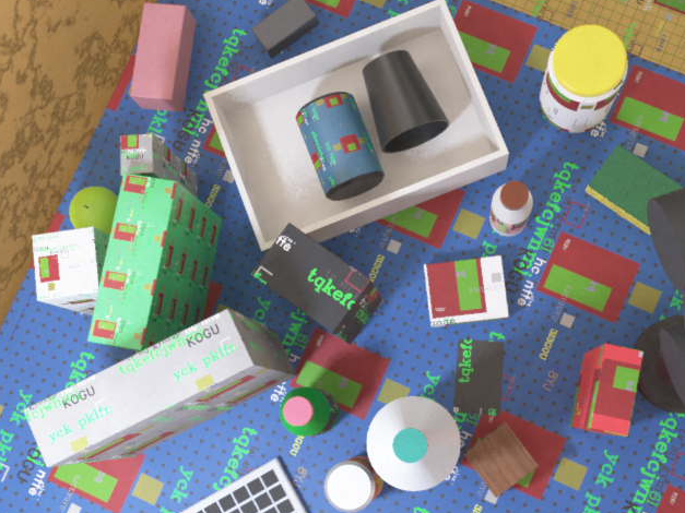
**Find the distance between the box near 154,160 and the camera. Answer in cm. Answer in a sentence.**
Along the camera's viewing axis, the box near 154,160 is 107.9 cm out.

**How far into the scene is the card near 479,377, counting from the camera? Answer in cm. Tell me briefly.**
The depth at the card near 479,377 is 118.5 cm.

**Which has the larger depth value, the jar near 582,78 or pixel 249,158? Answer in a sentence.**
Looking at the jar near 582,78 and pixel 249,158, the one further back is pixel 249,158.

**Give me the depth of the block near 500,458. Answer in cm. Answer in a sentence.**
The distance from the camera to the block near 500,458 is 111.2 cm.

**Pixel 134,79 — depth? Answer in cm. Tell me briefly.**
The distance between the lens and pixel 134,79 is 123.4 cm.

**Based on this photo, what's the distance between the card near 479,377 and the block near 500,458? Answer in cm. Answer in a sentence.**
The estimated distance from the block near 500,458 to the card near 479,377 is 11.0 cm.

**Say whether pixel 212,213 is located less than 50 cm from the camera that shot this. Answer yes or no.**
no

